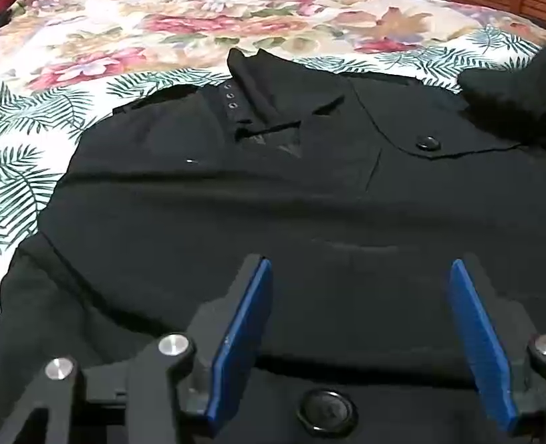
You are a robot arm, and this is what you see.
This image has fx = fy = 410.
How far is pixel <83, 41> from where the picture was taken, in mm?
About 748 mm from the camera.

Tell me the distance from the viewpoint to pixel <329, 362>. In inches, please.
The depth is 6.7 in.

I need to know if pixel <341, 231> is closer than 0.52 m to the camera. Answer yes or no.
Yes

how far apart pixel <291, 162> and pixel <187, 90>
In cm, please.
My estimate is 17.0 cm.

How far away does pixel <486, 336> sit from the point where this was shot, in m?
Around 0.080 m.

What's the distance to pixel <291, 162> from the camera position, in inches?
That's 13.2 in.

